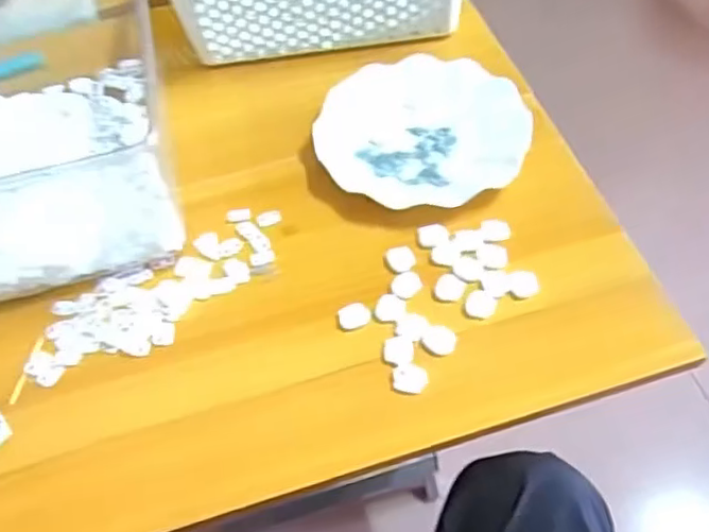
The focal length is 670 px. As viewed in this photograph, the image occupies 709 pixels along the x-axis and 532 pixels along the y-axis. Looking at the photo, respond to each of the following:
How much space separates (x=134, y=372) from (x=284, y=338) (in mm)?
114

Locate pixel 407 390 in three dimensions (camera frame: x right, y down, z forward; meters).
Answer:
(0.037, 0.087, 0.471)

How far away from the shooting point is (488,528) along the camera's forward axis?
18.35 inches

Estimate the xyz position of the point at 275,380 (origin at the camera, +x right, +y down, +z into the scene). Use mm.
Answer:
(-58, 84, 494)

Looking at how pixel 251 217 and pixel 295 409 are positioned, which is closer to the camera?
pixel 295 409

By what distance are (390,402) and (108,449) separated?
200 millimetres

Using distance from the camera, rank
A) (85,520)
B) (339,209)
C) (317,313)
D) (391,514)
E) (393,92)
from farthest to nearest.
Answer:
(391,514)
(393,92)
(339,209)
(317,313)
(85,520)

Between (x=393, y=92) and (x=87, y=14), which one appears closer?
(x=393, y=92)

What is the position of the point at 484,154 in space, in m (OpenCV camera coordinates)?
(0.113, -0.097, 0.585)

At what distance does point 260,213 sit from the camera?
22.88 inches

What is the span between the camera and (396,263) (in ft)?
1.745

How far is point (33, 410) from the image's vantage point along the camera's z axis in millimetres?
500

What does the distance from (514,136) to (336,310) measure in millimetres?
223

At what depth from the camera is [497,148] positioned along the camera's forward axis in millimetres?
584

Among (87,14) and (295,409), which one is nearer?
(295,409)

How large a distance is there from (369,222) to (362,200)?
2.3 centimetres

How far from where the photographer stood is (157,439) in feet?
1.570

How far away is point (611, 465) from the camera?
1118 mm

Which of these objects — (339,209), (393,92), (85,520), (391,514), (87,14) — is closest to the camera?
(85,520)

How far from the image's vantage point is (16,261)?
1.871ft

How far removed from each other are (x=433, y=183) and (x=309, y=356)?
0.188m

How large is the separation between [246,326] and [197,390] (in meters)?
0.060

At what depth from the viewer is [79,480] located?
46.6 centimetres
